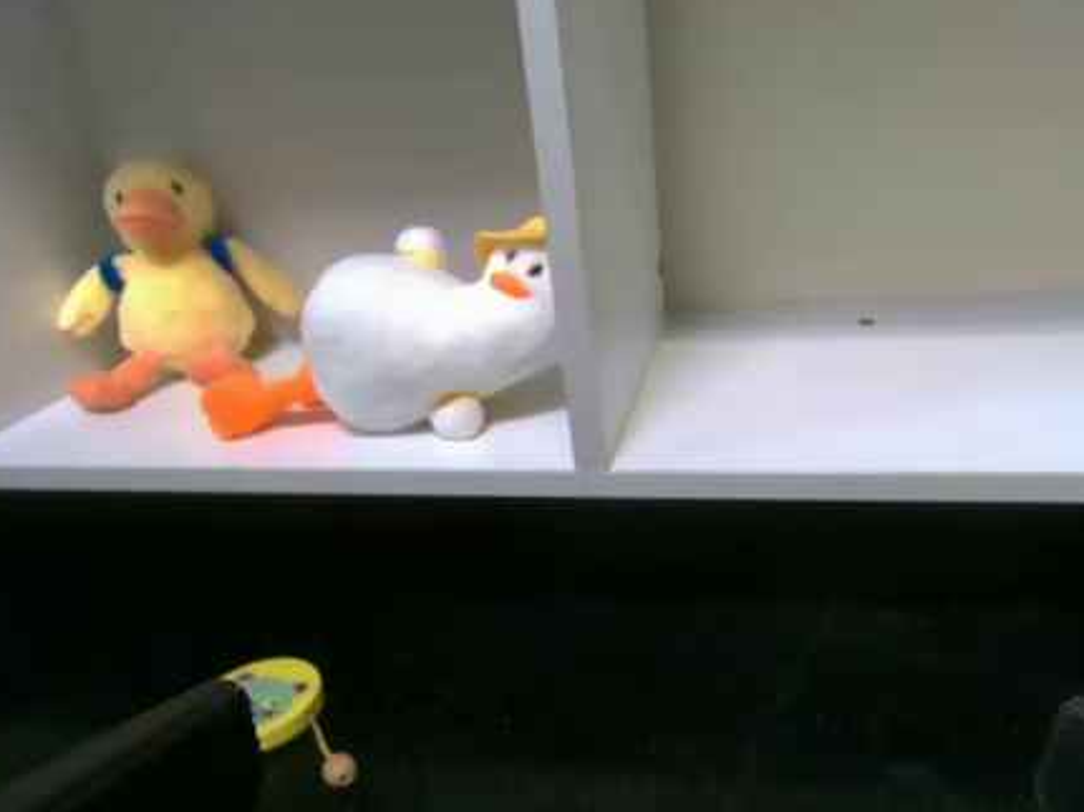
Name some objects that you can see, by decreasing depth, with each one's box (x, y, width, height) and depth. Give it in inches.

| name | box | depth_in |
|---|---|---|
| yellow plush duck | [58, 161, 245, 250] | 16.4 |
| white plush duck | [202, 217, 353, 222] | 13.1 |

